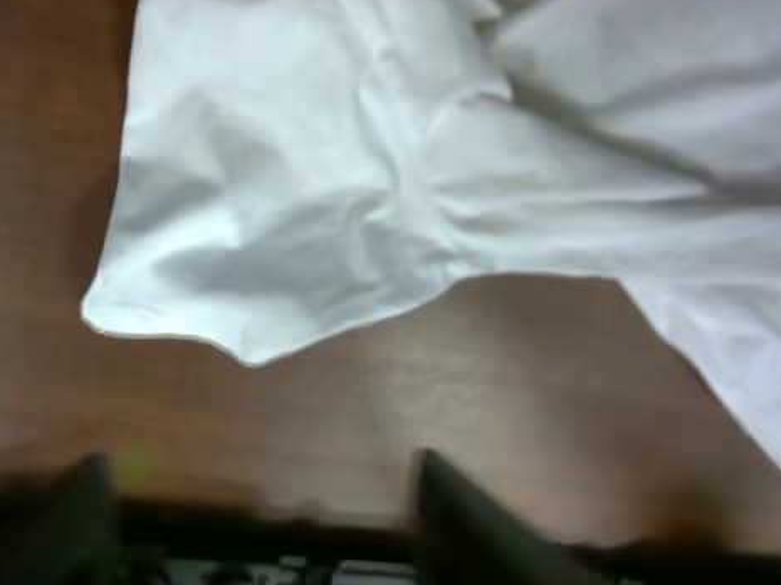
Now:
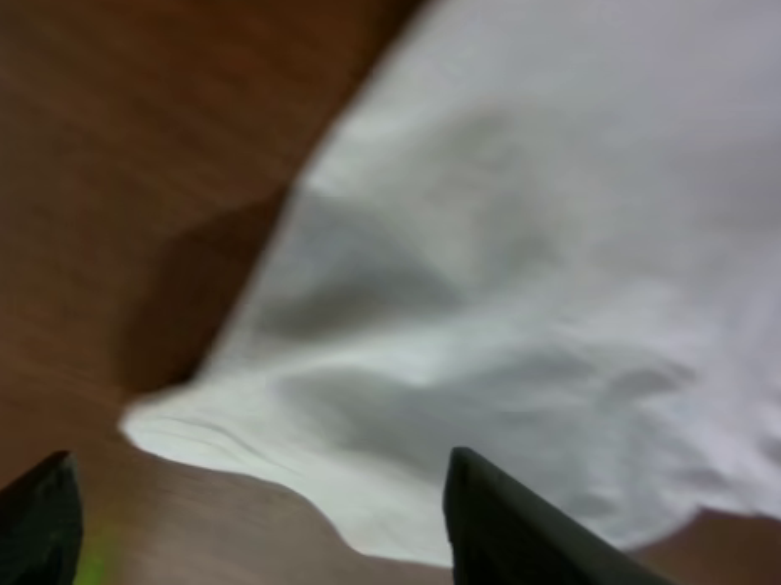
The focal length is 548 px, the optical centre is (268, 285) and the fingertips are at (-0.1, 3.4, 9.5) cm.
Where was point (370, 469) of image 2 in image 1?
[220, 300]
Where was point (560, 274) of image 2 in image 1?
[274, 160]
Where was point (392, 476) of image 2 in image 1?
[232, 300]
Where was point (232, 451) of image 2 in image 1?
[148, 316]
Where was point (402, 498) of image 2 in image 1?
[244, 312]
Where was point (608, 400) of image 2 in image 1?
[348, 223]
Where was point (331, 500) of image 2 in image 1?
[215, 331]
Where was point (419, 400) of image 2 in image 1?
[239, 255]
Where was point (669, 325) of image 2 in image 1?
[353, 169]
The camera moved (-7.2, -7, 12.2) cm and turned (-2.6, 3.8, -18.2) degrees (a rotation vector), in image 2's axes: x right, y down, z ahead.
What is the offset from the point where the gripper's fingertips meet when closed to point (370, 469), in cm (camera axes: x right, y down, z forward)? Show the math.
Match in image 1: (220, 300)
Lens distortion: small
Without the rotation = (220, 300) rotated by (2.6, -3.8, 18.2) degrees = (185, 254)
Shift in y = 254 − 469 = -215 px
Pixels from centre = 254 − 285 = -31 px
Depth = (focal length × move down − pixels from centre × move ahead) ÷ shift = (548 × (-7) − (-31) × 12.2) ÷ (-215) = (-3836 − (-378.2)) ÷ (-215) = -3457.8 ÷ (-215) = 16.1 cm
Right of the camera = (x − centre x) × depth ÷ focal length = (370 − 268) × 16.1 ÷ 548 = 3.0 cm
Down from the camera = (y − centre y) × depth ÷ focal length = (469 − 285) × 16.1 ÷ 548 = 5.4 cm
Offset = (right, down, depth) − fingertips = (3.0, 5.4, 16.1) − (-0.1, 3.4, 9.5) = (3.1, 2.0, 6.6) cm
If I closed now, would that point be between the fingertips? no
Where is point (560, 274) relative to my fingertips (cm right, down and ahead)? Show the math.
Match in image 1: (274, 160)
Lens distortion: small
Without the rotation = (274, 160) rotated by (2.6, -3.8, 18.2) degrees = (281, 137)
Shift in x = 281 − 560 = -279 px
Pixels from centre = 281 − 268 = 13 px
Depth = (focal length × move right − pixels from centre × move ahead) ÷ shift = (548 × (-7.2) − 13 × 12.2) ÷ (-279) = (-3945.6 − 158.6) ÷ (-279) = -4104.2 ÷ (-279) = 14.7 cm
Right of the camera = (x − centre x) × depth ÷ focal length = (560 − 268) × 14.7 ÷ 548 = 7.8 cm
Down from the camera = (y − centre y) × depth ÷ focal length = (274 − 285) × 14.7 ÷ 548 = -0.3 cm
Offset = (right, down, depth) − fingertips = (7.8, -0.3, 14.7) − (-0.1, 3.4, 9.5) = (7.9, -3.7, 5.2) cm
If I closed now, would that point be between the fingertips? no
